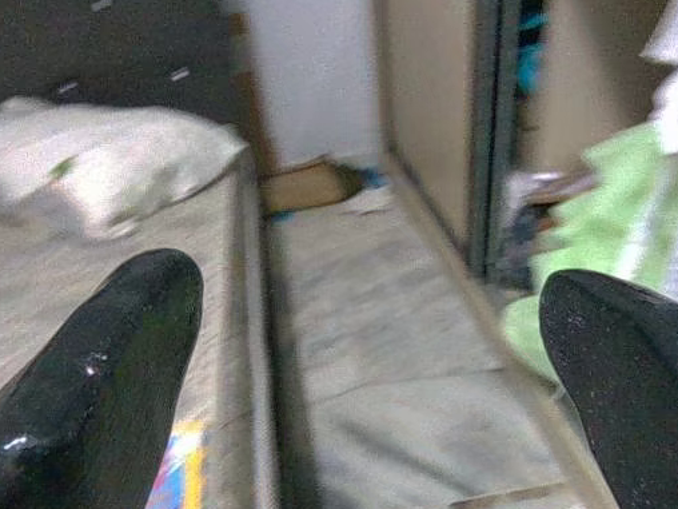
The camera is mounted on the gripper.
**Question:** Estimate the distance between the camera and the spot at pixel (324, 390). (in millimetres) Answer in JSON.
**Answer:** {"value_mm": 1153}

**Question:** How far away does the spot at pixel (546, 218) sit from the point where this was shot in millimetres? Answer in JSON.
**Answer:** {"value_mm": 1012}

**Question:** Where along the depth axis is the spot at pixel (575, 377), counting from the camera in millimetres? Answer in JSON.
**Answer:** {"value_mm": 93}

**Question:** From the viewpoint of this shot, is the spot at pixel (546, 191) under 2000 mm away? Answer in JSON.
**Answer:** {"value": true}

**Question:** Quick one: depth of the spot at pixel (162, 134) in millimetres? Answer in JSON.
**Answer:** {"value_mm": 1040}

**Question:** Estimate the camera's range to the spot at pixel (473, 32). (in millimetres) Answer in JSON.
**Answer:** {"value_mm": 1029}

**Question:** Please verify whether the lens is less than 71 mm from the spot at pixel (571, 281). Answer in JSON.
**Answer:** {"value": false}

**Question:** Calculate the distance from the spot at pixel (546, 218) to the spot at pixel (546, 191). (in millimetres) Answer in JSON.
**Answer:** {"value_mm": 59}

